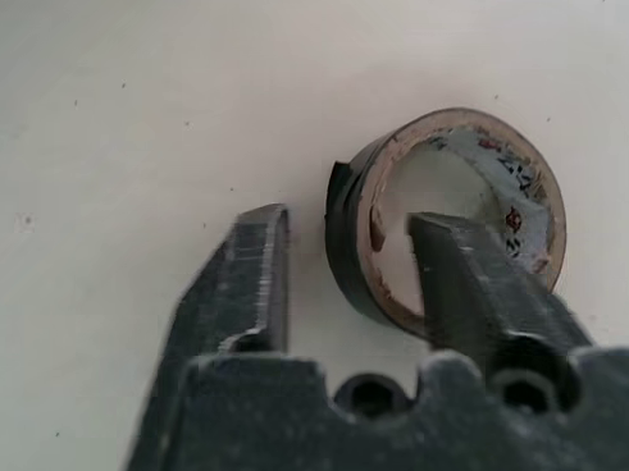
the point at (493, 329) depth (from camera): 70 mm
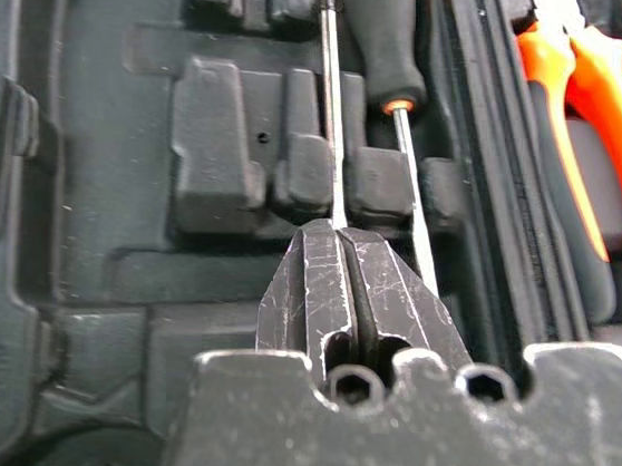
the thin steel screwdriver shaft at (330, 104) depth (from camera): 129 mm
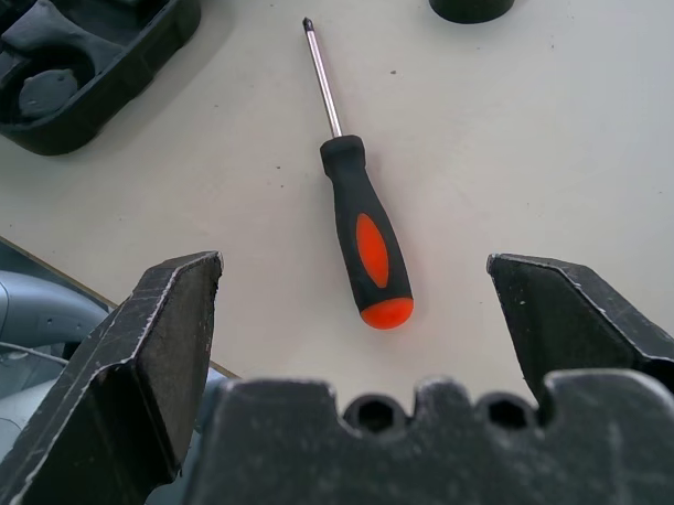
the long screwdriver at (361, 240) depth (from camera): 189 mm
